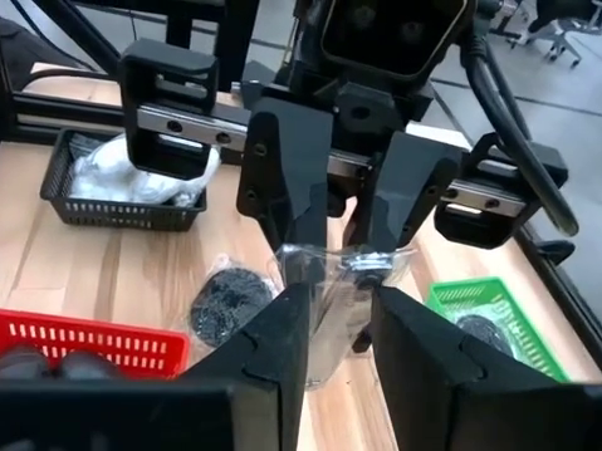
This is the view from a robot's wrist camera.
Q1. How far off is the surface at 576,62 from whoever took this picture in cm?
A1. Estimated at 486.0 centimetres.

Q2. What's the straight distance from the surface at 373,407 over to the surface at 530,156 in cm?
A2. I get 31.6 centimetres.

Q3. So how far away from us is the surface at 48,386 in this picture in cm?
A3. The depth is 3.5 centimetres.

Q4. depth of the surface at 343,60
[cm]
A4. About 16.3 centimetres.

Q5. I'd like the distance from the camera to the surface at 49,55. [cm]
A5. Depth: 60.5 centimetres.

